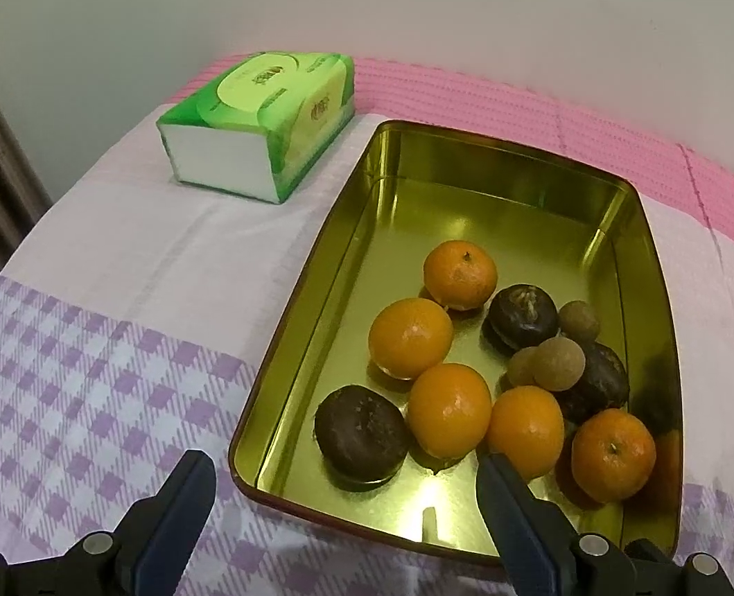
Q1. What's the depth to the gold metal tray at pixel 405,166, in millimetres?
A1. about 286mm

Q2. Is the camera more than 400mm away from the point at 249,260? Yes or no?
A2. no

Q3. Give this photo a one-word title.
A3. Fruit

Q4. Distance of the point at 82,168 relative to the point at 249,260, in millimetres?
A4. about 768mm

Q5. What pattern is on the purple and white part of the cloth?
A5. It has a checked pattern.

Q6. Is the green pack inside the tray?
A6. No, it's outside it

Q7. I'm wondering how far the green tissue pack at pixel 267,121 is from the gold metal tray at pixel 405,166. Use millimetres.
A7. about 99mm

